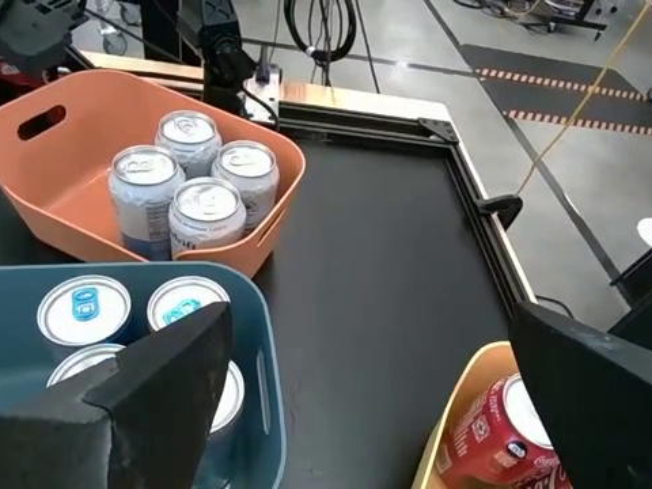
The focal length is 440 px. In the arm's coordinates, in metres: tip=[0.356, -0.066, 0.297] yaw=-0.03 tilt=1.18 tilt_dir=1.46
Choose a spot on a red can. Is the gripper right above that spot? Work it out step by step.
Red can: pixel (496, 447)
Spot straight below the gripper: below the picture
Offset right in the picture ≈ 0.147 m
Offset up in the picture ≈ 0.057 m
Picture right, in the arm's axes = (cos(yaw), sin(yaw)) = (cos(-0.03), sin(-0.03)) = (1.000, -0.030)
Picture up, in the arm's axes = (-sin(yaw), cos(yaw)) = (0.030, 1.000)
Move = offset right × picture right + offset up × picture up = 0.147 × (1.000, -0.030) + 0.057 × (0.030, 1.000) = (0.149, 0.053) m
Target = tip + move = (0.356, -0.066) + (0.149, 0.053) = (0.505, -0.013) m
Distance to move = √(0.149² + 0.053²) = 0.158 m
Lined up (within 0.02 m)? 0.158 ≥ 0.02, so no
